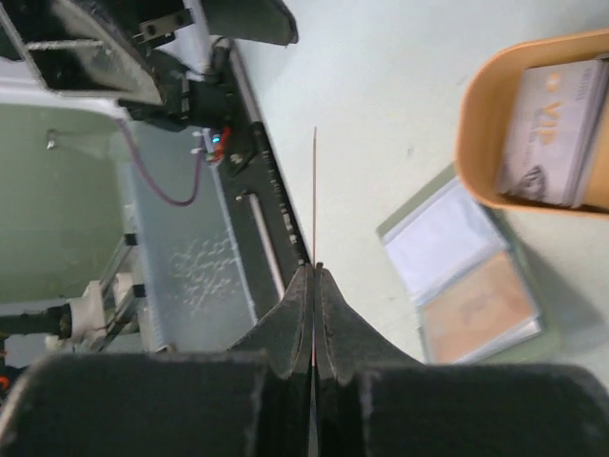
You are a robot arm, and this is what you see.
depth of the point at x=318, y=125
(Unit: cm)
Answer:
45.8 cm.
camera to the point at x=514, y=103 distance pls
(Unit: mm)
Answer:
275 mm.
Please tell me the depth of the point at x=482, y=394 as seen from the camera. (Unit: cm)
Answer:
3.0 cm.
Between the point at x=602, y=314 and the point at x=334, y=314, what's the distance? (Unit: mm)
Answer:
235 mm.
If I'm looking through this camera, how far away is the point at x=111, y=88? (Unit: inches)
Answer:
7.5 in.
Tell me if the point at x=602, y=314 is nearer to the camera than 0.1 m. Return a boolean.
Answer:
False
